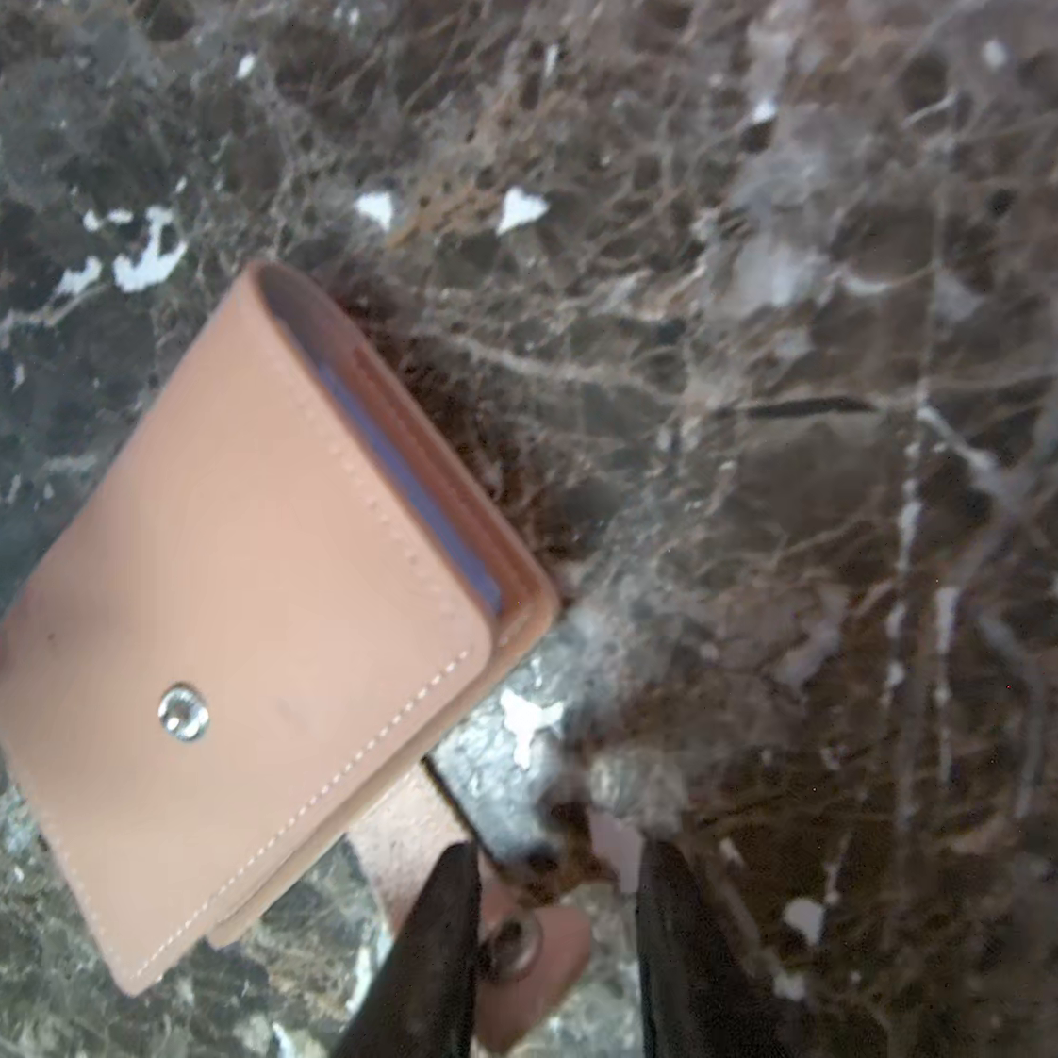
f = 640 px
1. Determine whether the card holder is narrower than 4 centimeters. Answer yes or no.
No.
